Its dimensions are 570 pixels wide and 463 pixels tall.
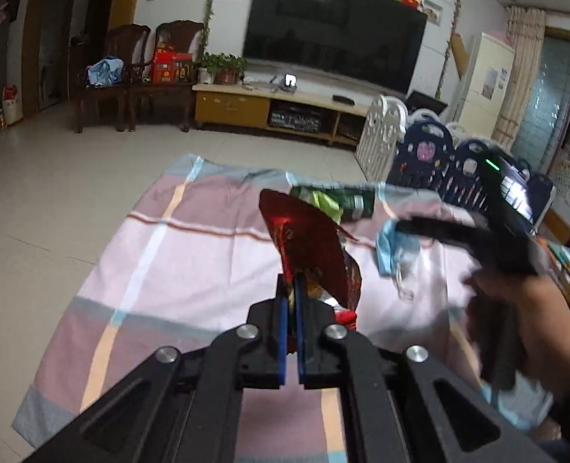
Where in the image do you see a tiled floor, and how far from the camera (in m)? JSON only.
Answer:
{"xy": [88, 164], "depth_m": 1.385}

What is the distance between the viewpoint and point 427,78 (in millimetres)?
2093

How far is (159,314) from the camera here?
234mm

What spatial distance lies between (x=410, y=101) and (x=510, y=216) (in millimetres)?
2642

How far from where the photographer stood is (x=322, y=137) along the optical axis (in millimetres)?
2138

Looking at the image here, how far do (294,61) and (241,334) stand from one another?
2551 millimetres

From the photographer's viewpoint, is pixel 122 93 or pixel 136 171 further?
pixel 122 93

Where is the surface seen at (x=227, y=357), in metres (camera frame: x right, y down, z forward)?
(-0.016, 0.036, 0.066)

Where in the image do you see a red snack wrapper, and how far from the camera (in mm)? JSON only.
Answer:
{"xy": [313, 248], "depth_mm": 112}

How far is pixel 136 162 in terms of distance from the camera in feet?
4.884

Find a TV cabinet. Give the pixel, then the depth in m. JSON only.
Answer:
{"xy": [275, 109], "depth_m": 1.995}

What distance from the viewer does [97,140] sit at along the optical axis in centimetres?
167.0

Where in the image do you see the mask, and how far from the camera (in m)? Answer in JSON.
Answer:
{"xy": [393, 246], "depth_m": 0.346}

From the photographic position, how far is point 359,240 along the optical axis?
38.8 cm

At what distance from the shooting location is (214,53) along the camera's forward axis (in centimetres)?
197.4

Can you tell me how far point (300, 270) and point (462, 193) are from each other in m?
1.824

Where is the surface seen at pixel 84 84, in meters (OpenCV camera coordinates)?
(-1.865, -1.308, 1.565)

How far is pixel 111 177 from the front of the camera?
131.0 cm

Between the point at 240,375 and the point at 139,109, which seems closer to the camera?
the point at 240,375

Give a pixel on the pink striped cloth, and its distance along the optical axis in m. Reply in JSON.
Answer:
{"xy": [181, 248], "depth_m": 0.314}

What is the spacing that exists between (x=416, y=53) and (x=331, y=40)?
89.8 centimetres

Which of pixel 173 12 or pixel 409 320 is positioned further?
pixel 173 12
